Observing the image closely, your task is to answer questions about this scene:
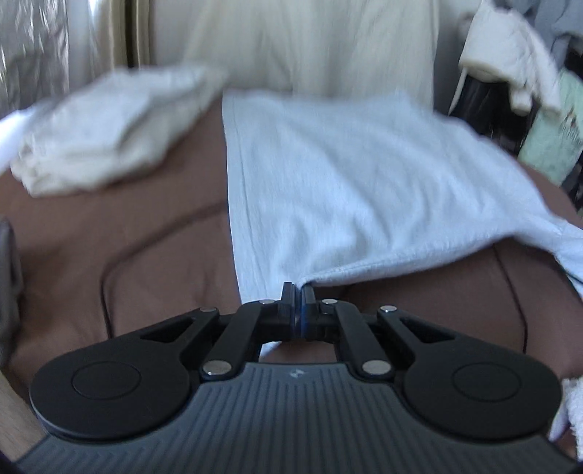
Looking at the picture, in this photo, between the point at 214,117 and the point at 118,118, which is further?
the point at 214,117

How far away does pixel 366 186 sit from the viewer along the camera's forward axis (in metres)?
0.331

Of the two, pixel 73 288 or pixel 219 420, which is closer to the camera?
pixel 219 420

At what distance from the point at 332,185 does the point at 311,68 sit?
54.3 cm

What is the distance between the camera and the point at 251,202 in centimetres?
29.9

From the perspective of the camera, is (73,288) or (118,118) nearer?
(73,288)

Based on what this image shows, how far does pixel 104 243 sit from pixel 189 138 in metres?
0.232

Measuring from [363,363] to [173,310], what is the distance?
0.191 meters

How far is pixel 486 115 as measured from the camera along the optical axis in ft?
2.605

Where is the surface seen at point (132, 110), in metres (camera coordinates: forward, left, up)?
(0.320, 0.238, 0.180)

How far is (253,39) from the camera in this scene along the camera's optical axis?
65.6 cm

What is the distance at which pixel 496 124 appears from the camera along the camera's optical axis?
2.760ft

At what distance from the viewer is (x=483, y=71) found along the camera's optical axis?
0.622 metres

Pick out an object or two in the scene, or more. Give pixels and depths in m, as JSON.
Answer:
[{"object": "brown bed cover", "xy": [127, 237], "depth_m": 0.254}, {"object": "pale blue-white garment", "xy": [345, 182], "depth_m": 0.325}]

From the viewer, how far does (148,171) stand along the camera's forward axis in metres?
0.333

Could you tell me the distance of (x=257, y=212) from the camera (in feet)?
0.951

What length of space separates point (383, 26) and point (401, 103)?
0.278 m

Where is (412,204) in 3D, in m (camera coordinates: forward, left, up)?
(0.315, -0.145, 0.035)
